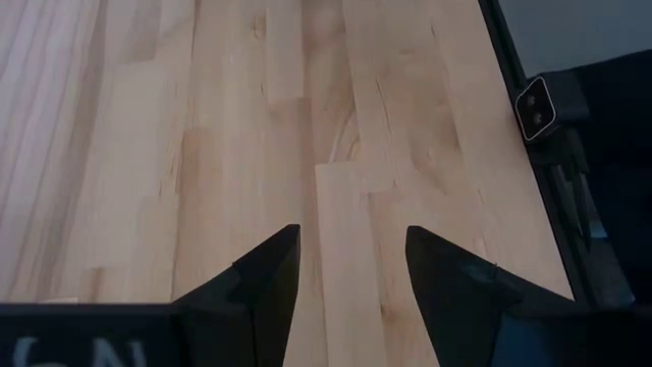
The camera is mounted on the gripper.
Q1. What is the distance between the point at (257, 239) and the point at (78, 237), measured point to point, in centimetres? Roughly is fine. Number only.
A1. 18

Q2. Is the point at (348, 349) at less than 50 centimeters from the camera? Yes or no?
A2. Yes

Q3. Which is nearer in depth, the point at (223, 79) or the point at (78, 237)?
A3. point at (78, 237)

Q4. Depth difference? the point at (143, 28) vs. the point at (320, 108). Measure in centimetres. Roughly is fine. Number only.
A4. 7

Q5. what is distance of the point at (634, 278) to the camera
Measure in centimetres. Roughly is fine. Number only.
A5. 26

